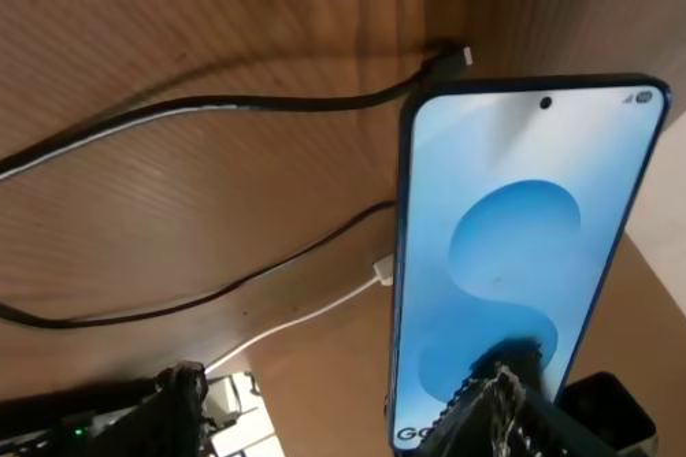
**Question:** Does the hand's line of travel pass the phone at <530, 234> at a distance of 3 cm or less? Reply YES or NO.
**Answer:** NO.

